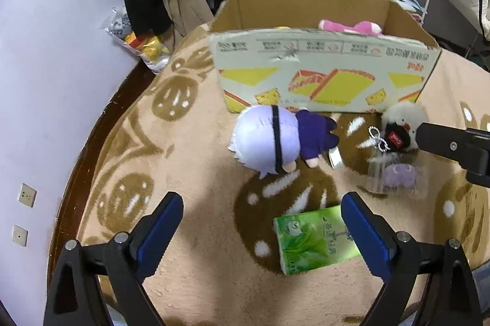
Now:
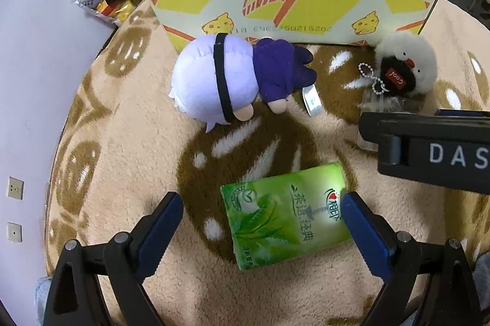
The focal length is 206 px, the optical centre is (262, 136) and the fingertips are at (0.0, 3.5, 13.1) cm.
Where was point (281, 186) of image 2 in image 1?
[316, 218]
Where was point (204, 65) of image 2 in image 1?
[265, 132]
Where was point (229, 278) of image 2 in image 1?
[272, 285]
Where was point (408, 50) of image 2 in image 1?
[405, 117]
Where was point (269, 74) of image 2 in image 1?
[308, 140]
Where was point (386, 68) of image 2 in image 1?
[389, 132]
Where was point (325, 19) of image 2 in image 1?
[347, 95]
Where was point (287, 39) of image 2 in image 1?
[318, 109]
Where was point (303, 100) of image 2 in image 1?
[328, 157]
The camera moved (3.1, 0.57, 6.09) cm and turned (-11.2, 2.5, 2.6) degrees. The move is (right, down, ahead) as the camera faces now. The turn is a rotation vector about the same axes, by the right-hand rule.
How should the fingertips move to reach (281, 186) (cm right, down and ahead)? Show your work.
Same point in image 1: (316, 218)
Lens distortion: too large to triangulate
Depth ≈ 11.2 cm
Right of the camera = (x − centre x) × depth / focal length = (281 − 262) × 11.2 / 206 = 1.0 cm
Down from the camera = (y − centre y) × depth / focal length = (186 − 136) × 11.2 / 206 = 2.7 cm
From the fingertips = (right, down, depth) − fingertips = (1.0, 2.7, 11.2) − (0.0, 3.5, 13.1) = (1.0, -0.8, -1.9) cm
Between the fingers? maybe
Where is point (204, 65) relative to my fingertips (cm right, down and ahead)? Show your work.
Same point in image 1: (265, 132)
Lens distortion: too large to triangulate
Depth ≈ 12.3 cm
Right of the camera ≈ -3.7 cm
Down from the camera ≈ -4.6 cm
From the fingertips = (right, down, depth) − fingertips = (-3.7, -4.6, 12.3) − (0.0, 3.5, 13.1) = (-3.7, -8.1, -0.8) cm
Between the fingers? no
